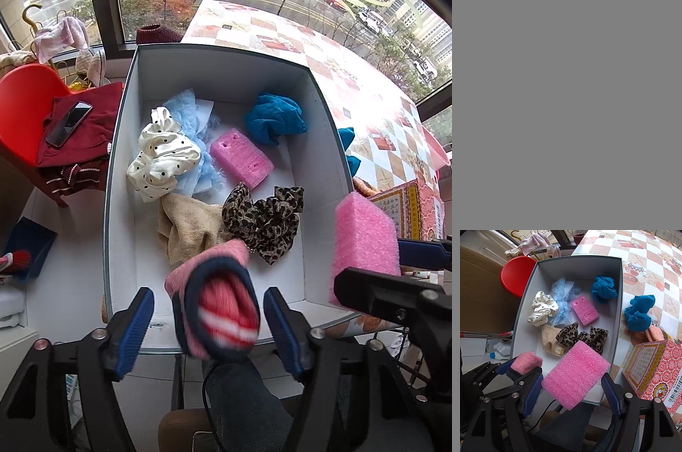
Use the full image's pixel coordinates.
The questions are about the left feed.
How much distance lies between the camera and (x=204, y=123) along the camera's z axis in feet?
0.714

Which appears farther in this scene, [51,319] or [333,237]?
[51,319]

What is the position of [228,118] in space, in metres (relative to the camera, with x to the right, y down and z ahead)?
(0.005, -0.145, 0.263)

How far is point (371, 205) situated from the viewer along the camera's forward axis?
118mm

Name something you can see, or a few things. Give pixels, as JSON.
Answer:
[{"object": "pink knit sock", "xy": [217, 303]}]

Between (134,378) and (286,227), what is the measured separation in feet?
2.766

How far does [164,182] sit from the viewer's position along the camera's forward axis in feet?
0.500

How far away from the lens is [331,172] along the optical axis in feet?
0.654

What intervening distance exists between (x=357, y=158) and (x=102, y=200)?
0.817m

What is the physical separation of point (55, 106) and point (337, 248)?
2.490ft

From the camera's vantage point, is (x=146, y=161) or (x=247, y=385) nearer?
(x=146, y=161)

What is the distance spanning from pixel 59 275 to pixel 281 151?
34.00 inches

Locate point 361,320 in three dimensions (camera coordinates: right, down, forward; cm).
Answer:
(21.4, 14.1, 25.8)

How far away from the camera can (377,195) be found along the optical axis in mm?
196

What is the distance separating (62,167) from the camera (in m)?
0.415

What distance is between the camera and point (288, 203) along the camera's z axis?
203mm

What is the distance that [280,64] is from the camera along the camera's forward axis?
0.197 m
